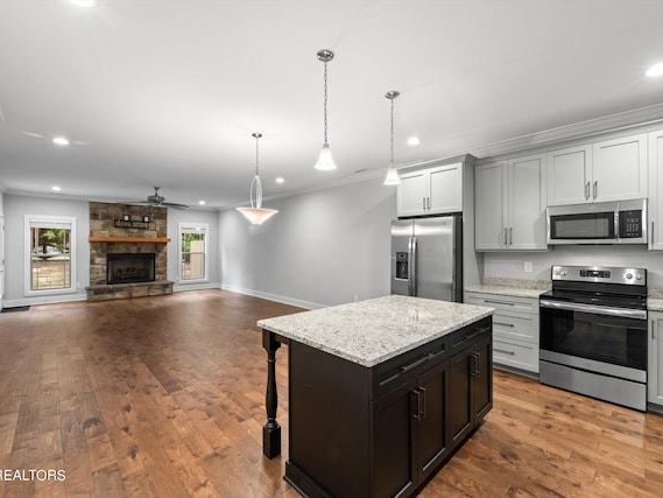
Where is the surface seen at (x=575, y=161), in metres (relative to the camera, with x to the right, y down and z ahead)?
(2.52, -0.90, 3.41)

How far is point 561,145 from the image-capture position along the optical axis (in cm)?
350

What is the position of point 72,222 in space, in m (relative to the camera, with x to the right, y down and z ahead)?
(-6.47, -0.67, 8.27)

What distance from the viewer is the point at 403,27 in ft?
6.47

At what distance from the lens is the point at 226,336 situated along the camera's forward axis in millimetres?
5120

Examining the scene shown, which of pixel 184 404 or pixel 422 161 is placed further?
pixel 422 161

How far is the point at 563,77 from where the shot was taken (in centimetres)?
252

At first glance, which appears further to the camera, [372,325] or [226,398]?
[226,398]

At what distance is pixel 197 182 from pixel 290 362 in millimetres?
5568

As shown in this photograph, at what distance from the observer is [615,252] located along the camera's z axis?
3.40 meters

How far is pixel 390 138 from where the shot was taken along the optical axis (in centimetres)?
387

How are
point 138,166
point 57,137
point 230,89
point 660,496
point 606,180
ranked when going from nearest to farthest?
point 660,496 < point 230,89 < point 606,180 < point 57,137 < point 138,166

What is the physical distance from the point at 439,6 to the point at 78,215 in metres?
9.59

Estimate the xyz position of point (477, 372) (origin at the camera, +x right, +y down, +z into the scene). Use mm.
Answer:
(1038, 880, 2352)

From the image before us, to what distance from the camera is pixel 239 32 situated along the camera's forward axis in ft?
6.63

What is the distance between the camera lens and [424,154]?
15.0 feet

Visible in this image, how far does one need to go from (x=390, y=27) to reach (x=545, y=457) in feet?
9.58

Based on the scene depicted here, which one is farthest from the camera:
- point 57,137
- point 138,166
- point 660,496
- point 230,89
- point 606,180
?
point 138,166

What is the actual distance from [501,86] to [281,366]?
3.50 meters

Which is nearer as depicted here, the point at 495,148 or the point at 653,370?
the point at 653,370

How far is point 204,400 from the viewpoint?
300 cm

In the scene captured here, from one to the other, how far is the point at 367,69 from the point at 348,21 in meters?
0.53

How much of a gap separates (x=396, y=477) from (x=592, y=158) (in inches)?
137
